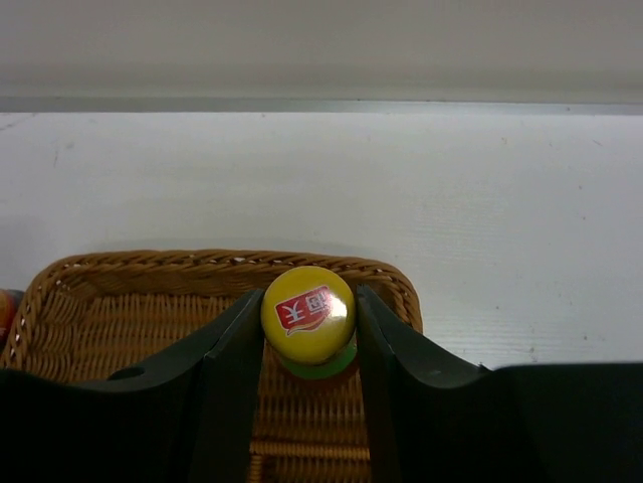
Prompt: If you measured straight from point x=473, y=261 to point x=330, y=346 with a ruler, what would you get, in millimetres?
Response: Approximately 252 millimetres.

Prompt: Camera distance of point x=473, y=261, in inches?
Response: Approximately 13.6 inches.

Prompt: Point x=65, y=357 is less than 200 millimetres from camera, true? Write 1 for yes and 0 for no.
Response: 0

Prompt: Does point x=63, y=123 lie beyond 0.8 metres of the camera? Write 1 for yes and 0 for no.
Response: 0

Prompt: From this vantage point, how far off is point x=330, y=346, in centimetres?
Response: Approximately 13.0 centimetres.

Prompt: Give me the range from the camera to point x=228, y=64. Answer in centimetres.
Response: Approximately 41.4 centimetres.

